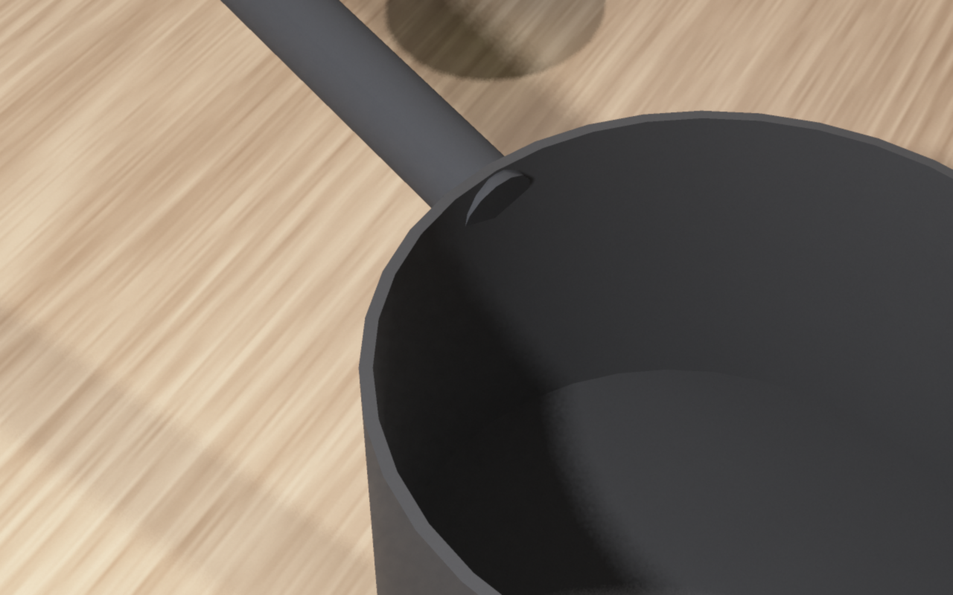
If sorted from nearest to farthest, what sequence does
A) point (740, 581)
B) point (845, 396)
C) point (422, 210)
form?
point (740, 581)
point (845, 396)
point (422, 210)

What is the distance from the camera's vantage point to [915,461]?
44.7cm

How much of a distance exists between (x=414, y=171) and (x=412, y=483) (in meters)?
0.08

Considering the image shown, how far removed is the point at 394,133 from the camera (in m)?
0.40

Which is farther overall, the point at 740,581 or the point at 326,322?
the point at 326,322

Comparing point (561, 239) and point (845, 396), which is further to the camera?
point (845, 396)

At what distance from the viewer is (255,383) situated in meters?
0.47

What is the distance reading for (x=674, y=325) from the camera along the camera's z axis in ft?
1.50

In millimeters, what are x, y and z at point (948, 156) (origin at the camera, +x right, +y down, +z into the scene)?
(158, -47, 544)

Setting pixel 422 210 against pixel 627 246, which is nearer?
pixel 627 246

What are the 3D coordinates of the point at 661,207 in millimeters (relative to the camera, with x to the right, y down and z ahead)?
(48, -23, 425)

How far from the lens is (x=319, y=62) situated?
0.41m

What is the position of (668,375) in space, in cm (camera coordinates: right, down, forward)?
(5.5, 2.2, 46.7)

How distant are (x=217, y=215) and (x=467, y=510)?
0.468 ft

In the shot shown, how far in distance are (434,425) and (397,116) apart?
3.25 inches

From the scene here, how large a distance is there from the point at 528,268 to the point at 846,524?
10.9 centimetres

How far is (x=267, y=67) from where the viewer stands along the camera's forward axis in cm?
56.9

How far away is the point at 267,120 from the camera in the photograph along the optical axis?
0.55 meters

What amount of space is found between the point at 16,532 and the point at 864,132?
30.5cm

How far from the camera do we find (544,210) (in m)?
0.41

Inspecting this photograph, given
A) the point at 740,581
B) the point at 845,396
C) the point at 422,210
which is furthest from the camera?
the point at 422,210

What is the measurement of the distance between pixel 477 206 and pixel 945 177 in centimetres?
11.3

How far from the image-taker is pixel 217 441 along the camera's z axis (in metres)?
0.45
